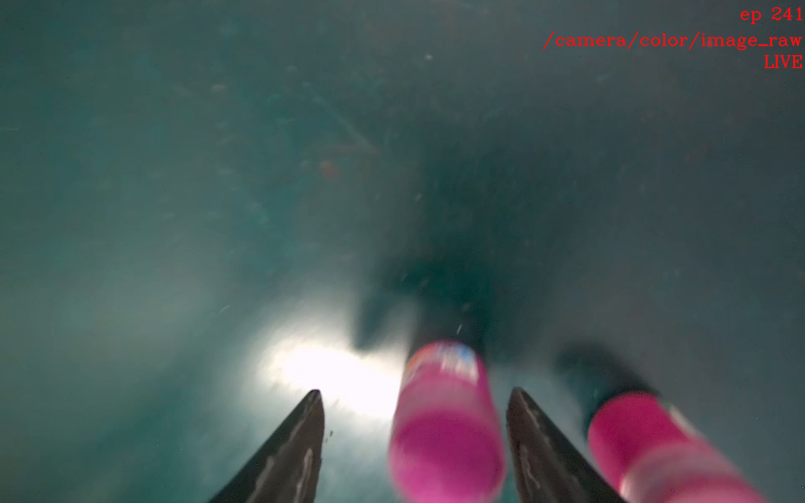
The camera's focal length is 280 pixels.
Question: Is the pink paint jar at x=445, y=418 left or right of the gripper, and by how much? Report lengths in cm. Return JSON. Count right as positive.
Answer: {"right_cm": 0.9}

